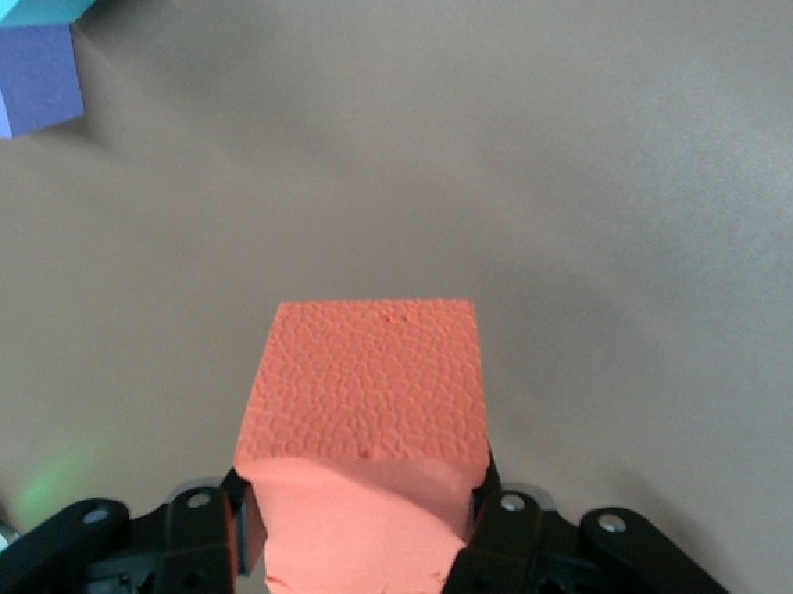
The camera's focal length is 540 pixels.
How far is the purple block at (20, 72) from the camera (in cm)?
29.3
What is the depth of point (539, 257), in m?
0.357
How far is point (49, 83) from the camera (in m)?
0.322
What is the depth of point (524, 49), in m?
0.301
